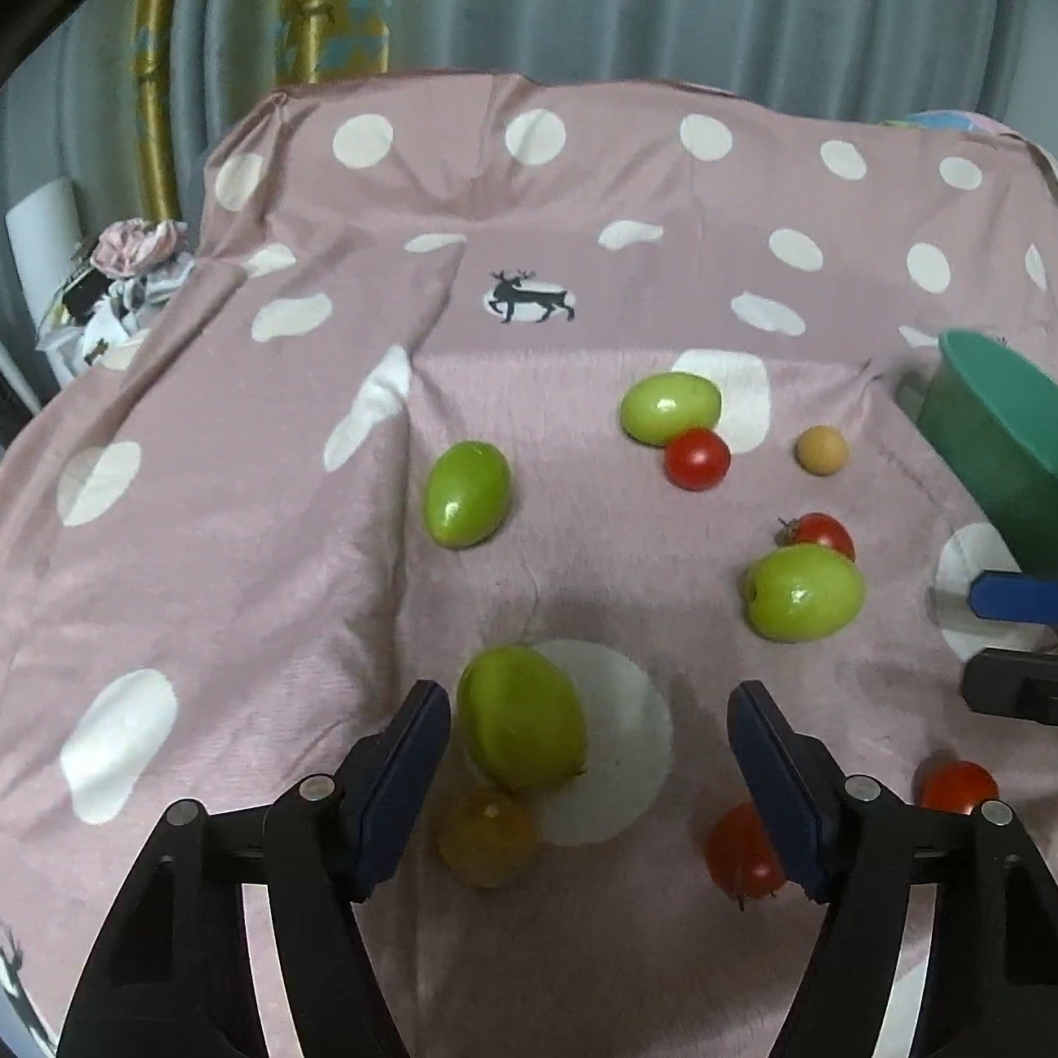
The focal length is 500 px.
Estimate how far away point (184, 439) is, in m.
0.218
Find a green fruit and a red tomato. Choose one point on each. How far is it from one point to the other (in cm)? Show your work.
Green fruit: pixel (518, 706), depth ≈ 12.8 cm
Red tomato: pixel (699, 456), depth ≈ 21.8 cm
Gap across the image ≈ 10.8 cm
Depth gap = 21.8 − 12.8 = 9.0 cm
Total distance = √(gap across the image² + depth gap²) = √(10.8² + 9.0²) = 14.1 cm
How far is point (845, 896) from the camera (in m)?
0.049
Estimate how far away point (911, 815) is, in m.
0.062
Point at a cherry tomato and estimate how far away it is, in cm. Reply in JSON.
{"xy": [745, 868], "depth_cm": 11.1}
